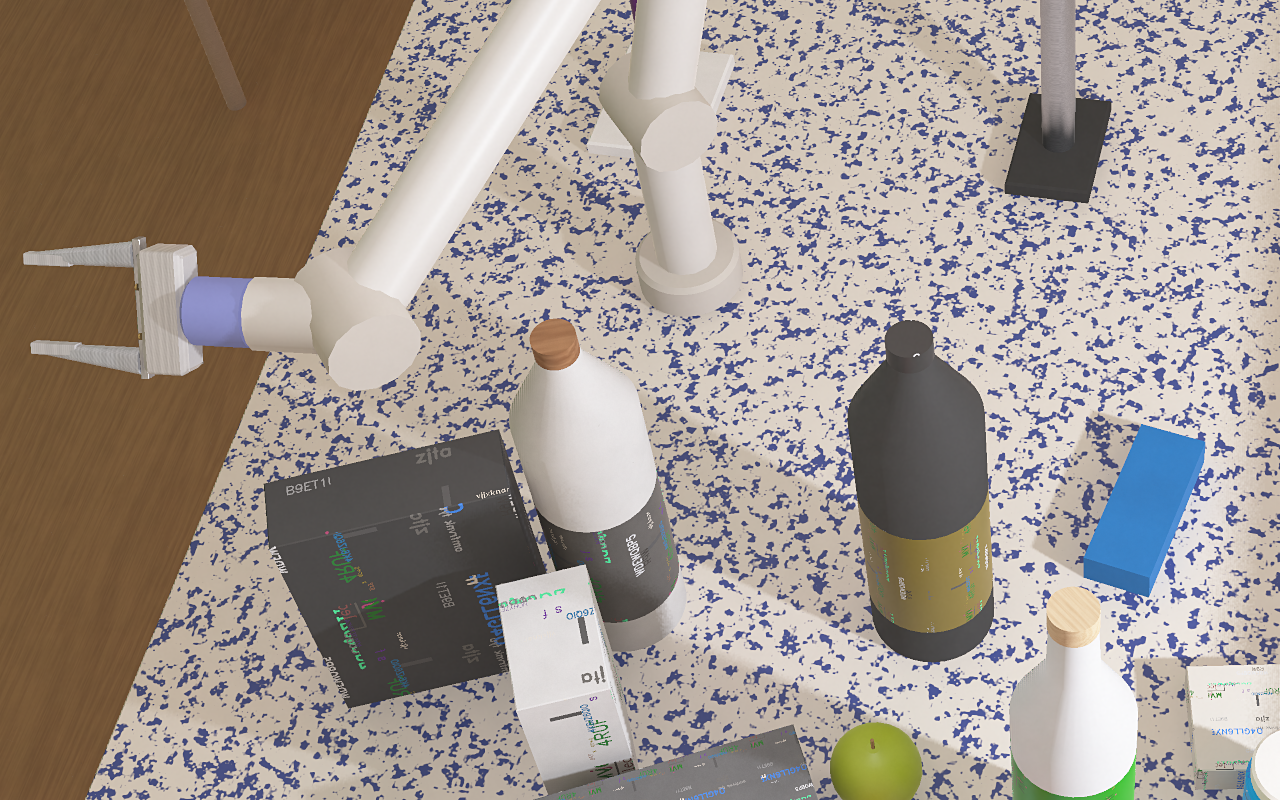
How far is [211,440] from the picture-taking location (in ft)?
9.199

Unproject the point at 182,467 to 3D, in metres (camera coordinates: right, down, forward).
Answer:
(-0.570, 0.084, 2.784)

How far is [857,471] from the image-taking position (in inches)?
57.37

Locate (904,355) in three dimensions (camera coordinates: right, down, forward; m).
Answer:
(0.162, -0.027, 1.368)

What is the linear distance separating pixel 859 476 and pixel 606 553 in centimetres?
19.2

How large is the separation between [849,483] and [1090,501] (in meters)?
0.180

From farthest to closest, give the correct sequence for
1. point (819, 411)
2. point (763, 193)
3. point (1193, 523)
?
1. point (763, 193)
2. point (819, 411)
3. point (1193, 523)

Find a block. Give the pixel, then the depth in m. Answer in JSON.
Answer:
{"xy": [1144, 510], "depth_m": 1.612}

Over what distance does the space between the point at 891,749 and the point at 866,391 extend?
0.819ft

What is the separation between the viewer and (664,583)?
5.238ft

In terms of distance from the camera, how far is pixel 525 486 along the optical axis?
174.2 centimetres

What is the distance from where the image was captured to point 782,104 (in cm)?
195.7

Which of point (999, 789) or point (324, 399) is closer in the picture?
point (999, 789)

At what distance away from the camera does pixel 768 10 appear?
203.3cm

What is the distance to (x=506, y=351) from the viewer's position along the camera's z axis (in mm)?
1830

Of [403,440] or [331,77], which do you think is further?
[331,77]

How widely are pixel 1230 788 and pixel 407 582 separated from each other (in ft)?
1.877

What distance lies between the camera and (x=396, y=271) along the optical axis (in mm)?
1457
